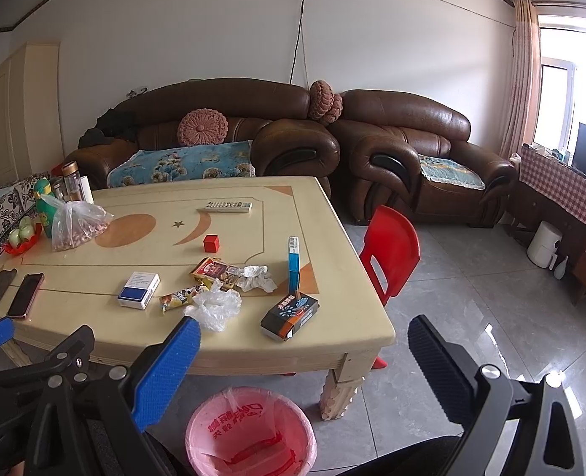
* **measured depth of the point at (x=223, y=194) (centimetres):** 87
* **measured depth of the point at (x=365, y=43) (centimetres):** 173
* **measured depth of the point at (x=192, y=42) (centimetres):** 160
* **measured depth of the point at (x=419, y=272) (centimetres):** 127
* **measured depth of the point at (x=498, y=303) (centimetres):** 104
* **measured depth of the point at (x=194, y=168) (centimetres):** 135
